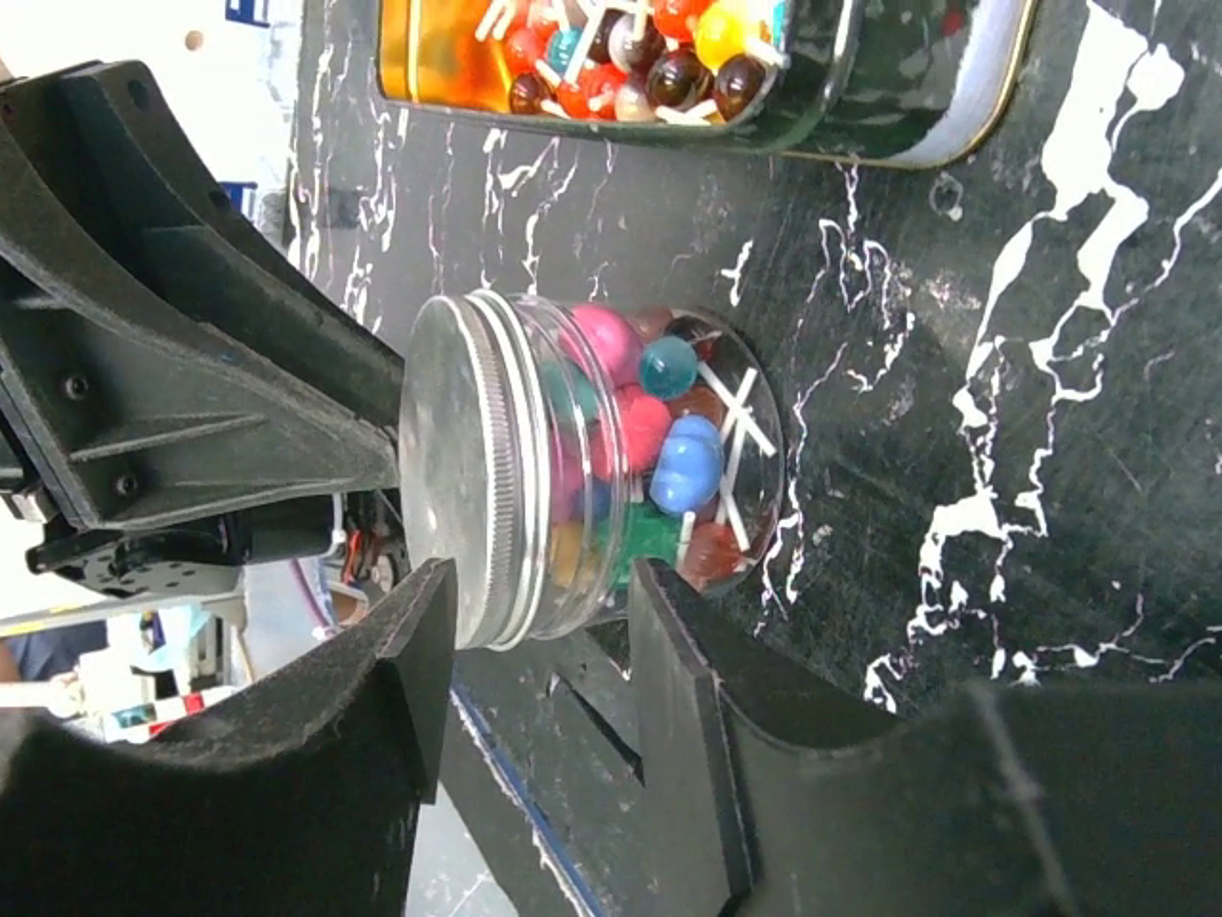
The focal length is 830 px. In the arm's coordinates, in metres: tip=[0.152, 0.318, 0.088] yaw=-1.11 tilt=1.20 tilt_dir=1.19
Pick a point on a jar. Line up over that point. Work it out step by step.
Jar: at (589, 411)
Spot straight below the gripper: (831, 530)
Offset right in the image ~ -0.019 m
Offset up in the image ~ 0.027 m
Image right, in the arm's axes = (cos(yaw), sin(yaw)) = (cos(-1.11), sin(-1.11)) = (0.445, -0.896)
Image up, in the arm's axes = (-sin(yaw), cos(yaw)) = (0.896, 0.445)
Move = offset right * image right + offset up * image up = -0.019 * (0.445, -0.896) + 0.027 * (0.896, 0.445) = (0.016, 0.029) m
New position = tip + move = (0.152, 0.318) + (0.016, 0.029) = (0.168, 0.347) m
Length of the move = sqrt(0.016**2 + 0.029**2) = 0.033 m
Lined up already (within 0.02 m)? 0.033 >= 0.02, so no
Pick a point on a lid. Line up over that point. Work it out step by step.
Lid: at (470, 430)
Spot straight below the gripper: (831, 530)
Offset right in the image ~ -0.030 m
Offset up in the image ~ 0.024 m
Image right, in the arm's axes = (cos(yaw), sin(yaw)) = (cos(-1.11), sin(-1.11)) = (0.445, -0.896)
Image up, in the arm's axes = (-sin(yaw), cos(yaw)) = (0.896, 0.445)
Move = offset right * image right + offset up * image up = -0.030 * (0.445, -0.896) + 0.024 * (0.896, 0.445) = (0.008, 0.038) m
New position = tip + move = (0.152, 0.318) + (0.008, 0.038) = (0.160, 0.356) m
Length of the move = sqrt(0.008**2 + 0.038**2) = 0.039 m
Lined up already (within 0.02 m)? 0.039 >= 0.02, so no
